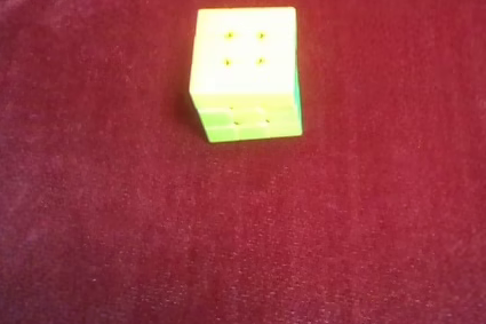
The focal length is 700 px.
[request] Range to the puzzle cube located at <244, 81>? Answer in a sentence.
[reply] The puzzle cube located at <244, 81> appears at a camera distance of 36.0 cm.
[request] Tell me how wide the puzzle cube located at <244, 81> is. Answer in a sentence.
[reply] The puzzle cube located at <244, 81> is roughly 5.4 cm across.
